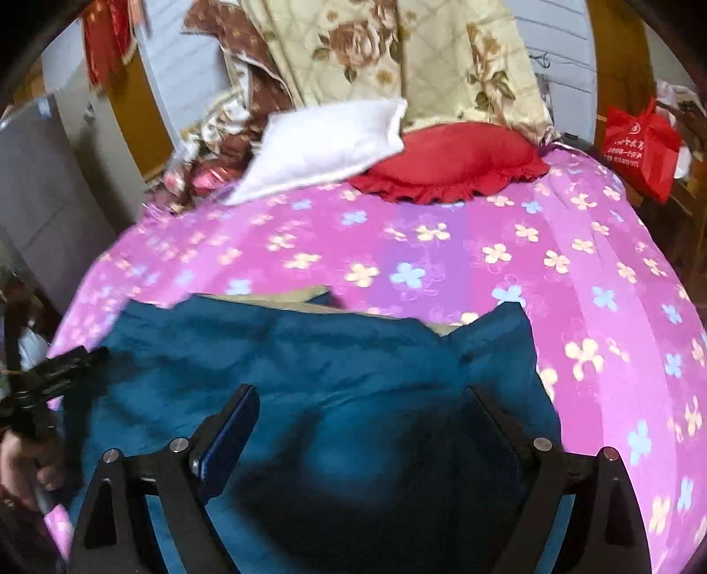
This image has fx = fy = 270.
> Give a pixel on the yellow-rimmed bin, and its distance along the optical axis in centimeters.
I can't spot any yellow-rimmed bin.
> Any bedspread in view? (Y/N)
Y
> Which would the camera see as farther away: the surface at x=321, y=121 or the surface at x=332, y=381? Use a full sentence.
Looking at the surface at x=321, y=121 and the surface at x=332, y=381, the one further back is the surface at x=321, y=121.
